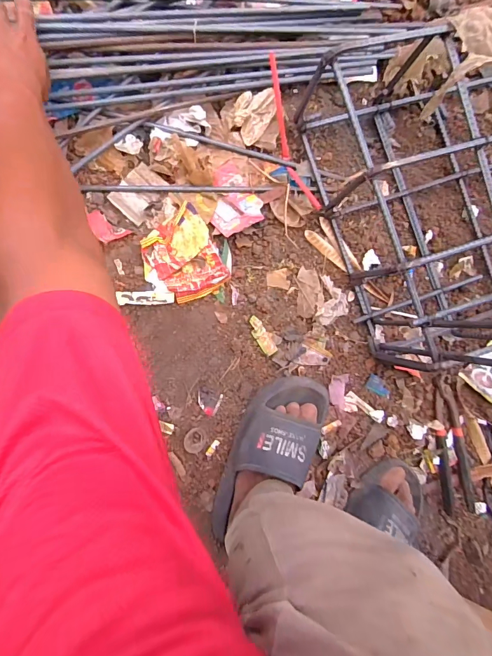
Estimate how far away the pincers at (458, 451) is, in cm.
63.0
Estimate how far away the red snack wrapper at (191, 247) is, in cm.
54.6
